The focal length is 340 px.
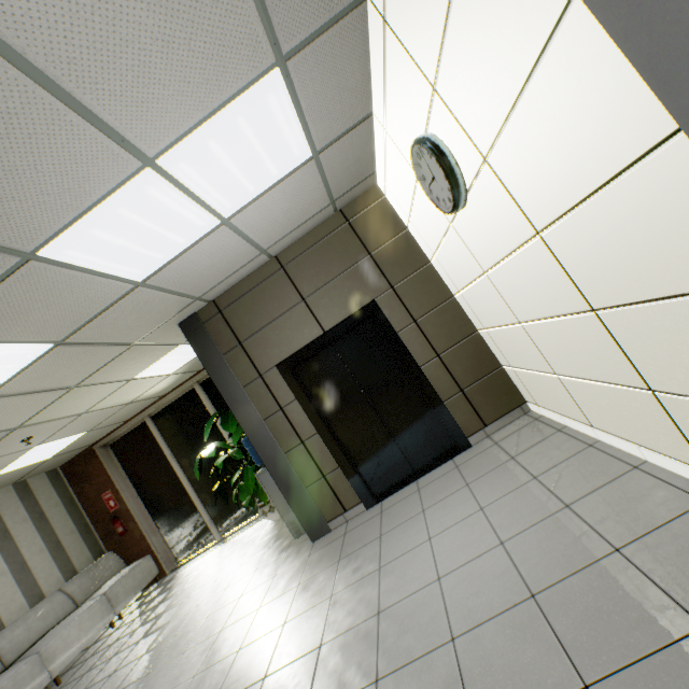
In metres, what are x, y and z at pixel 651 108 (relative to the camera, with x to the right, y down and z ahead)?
(0.89, -0.68, 1.00)

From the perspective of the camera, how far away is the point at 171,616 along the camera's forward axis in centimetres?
492

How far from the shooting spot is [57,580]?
21.4ft

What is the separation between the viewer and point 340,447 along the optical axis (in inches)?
168

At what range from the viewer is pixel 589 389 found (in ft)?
7.91

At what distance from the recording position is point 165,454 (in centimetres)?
766

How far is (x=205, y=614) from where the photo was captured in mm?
4277

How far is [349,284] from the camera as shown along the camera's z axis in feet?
14.1

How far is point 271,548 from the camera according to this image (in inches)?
197

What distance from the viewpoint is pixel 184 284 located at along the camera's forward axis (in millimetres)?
3717

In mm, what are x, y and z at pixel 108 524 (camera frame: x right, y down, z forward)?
(-5225, 3987, 7617)

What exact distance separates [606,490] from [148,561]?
28.2 ft

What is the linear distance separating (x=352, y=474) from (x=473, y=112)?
378 centimetres

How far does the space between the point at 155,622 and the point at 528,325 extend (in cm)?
645

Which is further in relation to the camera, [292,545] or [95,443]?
[95,443]

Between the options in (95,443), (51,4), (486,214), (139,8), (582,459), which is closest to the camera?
(51,4)

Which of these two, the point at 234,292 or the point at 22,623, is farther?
the point at 22,623

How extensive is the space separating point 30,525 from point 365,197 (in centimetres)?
860

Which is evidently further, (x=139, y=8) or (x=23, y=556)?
(x=23, y=556)

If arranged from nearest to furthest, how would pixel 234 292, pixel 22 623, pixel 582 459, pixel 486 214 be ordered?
pixel 486 214 < pixel 582 459 < pixel 234 292 < pixel 22 623

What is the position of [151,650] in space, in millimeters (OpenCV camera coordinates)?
(-2377, 3768, 4238)

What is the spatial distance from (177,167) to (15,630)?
7787 millimetres

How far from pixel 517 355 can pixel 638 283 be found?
6.65 ft
